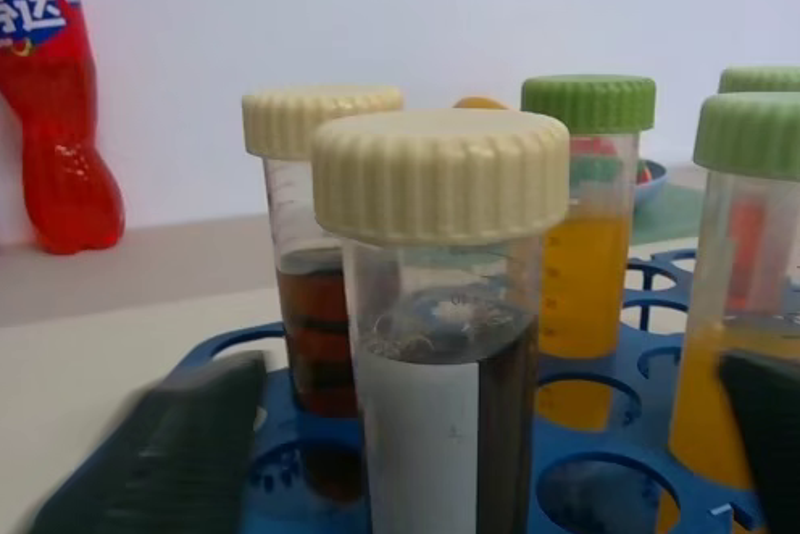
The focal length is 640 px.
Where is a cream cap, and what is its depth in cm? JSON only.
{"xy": [412, 176], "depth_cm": 8.0}
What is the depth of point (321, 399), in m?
0.158
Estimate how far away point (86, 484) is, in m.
0.061
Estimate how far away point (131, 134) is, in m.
0.481
